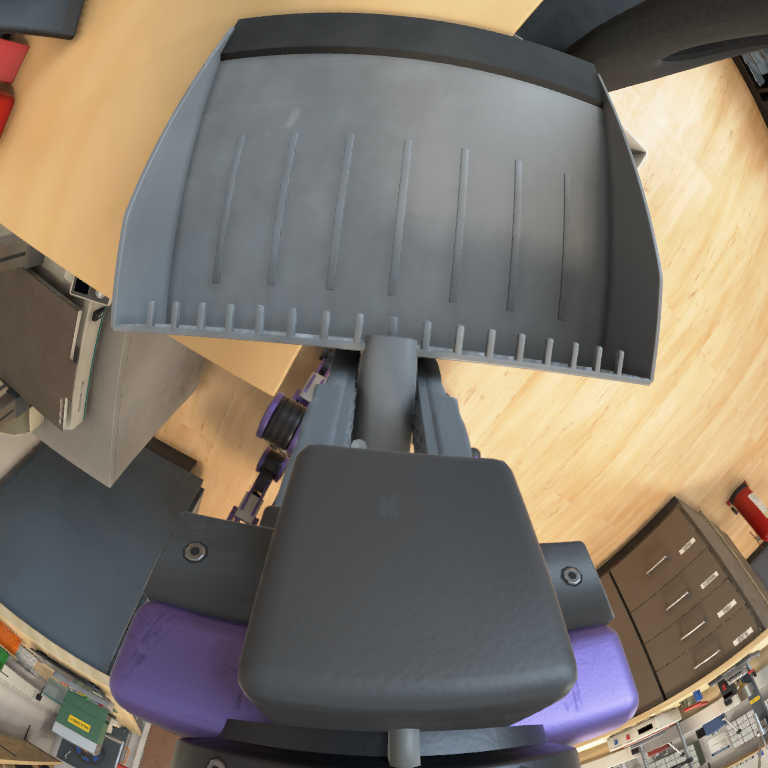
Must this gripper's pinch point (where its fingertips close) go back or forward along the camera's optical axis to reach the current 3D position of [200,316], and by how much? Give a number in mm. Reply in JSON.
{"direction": "back", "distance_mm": 39}

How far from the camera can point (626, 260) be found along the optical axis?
0.157 metres

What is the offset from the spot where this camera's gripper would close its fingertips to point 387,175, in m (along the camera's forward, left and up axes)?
(-0.004, -0.001, 0.096)

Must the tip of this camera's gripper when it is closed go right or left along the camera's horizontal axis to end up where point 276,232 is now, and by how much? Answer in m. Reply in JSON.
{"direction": "left", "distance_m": 0.054}

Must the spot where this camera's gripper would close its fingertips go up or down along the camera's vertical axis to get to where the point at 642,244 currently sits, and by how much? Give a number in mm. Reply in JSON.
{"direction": "up", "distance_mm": 61}

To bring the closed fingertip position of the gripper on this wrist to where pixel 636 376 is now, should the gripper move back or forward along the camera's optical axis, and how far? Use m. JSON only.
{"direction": "back", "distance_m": 0.020}

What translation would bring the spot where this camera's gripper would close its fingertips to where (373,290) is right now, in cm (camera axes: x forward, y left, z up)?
(0.5, 0.6, 3.7)

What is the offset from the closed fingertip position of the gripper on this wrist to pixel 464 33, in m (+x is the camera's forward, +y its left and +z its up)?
(-0.017, -0.049, 0.209)

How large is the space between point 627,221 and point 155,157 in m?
0.239

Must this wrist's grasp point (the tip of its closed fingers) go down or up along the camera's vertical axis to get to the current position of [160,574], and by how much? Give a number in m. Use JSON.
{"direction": "down", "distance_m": 0.039}

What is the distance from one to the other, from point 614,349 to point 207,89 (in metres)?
0.272

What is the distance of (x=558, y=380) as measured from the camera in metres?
1.094

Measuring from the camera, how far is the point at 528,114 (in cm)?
15.9

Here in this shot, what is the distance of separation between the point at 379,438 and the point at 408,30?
0.767ft

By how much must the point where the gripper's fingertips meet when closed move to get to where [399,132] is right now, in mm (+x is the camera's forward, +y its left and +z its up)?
(-8, -8, 123)

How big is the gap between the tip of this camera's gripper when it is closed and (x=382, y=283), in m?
0.041

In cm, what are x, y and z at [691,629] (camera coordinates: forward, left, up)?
(86.5, -122.4, -97.7)

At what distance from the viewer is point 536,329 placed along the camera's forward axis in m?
0.179

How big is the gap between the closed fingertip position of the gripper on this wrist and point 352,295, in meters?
0.038

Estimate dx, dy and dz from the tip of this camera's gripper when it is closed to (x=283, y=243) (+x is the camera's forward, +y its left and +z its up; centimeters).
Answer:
(0.0, 5.0, 6.1)
